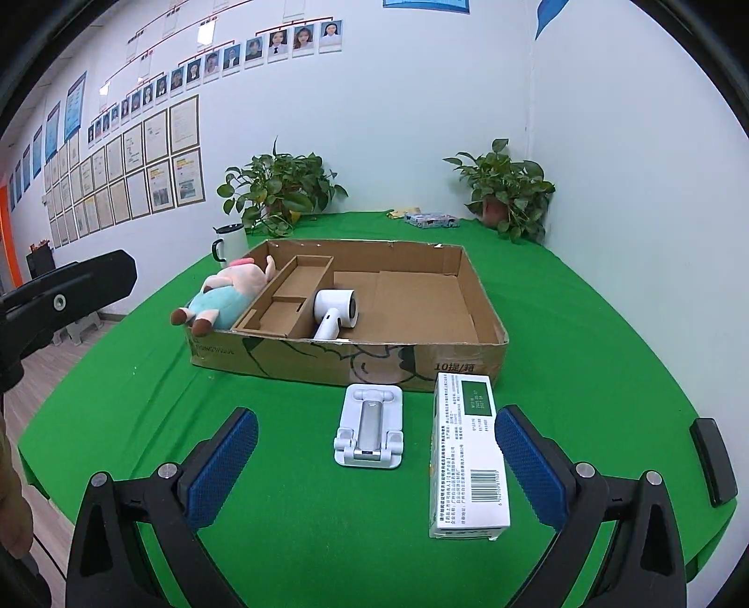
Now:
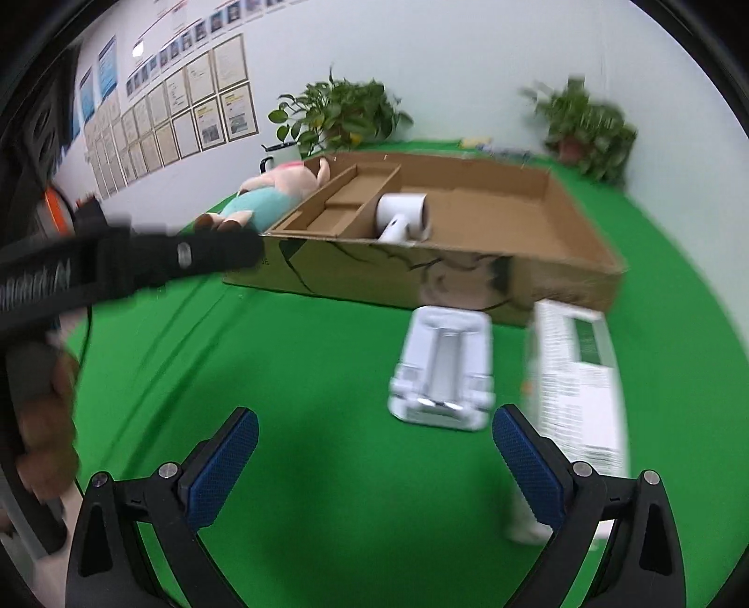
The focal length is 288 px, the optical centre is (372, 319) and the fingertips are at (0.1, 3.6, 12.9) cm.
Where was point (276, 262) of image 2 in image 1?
[240, 353]
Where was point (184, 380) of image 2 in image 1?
[174, 449]
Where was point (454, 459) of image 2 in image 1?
[381, 490]
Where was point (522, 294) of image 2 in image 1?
[425, 370]
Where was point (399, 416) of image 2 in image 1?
[340, 462]
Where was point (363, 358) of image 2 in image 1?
[312, 425]
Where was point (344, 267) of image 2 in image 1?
[293, 358]
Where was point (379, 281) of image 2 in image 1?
[320, 367]
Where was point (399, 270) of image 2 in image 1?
[333, 360]
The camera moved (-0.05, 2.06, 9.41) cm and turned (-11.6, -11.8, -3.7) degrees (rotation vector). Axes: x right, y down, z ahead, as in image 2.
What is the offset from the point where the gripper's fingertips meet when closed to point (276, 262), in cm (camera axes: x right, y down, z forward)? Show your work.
Match in image 1: (240, 353)
Lens distortion: too large to triangulate
Depth by eye ≈ 28.8 cm
Right of the camera ≈ -10.1 cm
Down from the camera ≈ -6.0 cm
Offset = (right, down, depth) − fingertips = (-10.1, -6.0, 28.8) − (0.1, 3.6, 12.9) = (-10.2, -9.6, 15.9) cm
Between the fingers? no
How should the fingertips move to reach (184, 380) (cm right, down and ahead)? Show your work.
Match in image 1: (174, 449)
Lens distortion: too large to triangulate
Depth by eye ≈ 22.8 cm
Right of the camera ≈ -18.0 cm
Down from the camera ≈ 5.8 cm
Offset = (right, down, depth) − fingertips = (-18.0, 5.8, 22.8) − (0.1, 3.6, 12.9) = (-18.1, 2.2, 9.9) cm
Between the fingers? no
